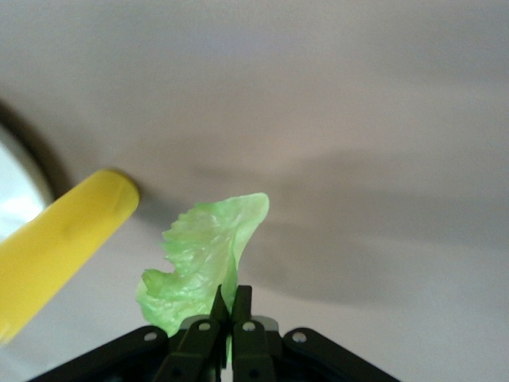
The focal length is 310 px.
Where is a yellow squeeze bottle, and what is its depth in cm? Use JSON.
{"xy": [46, 251], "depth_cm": 18.7}
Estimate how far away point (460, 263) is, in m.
0.207
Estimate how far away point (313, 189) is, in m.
0.203
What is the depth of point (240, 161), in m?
0.205
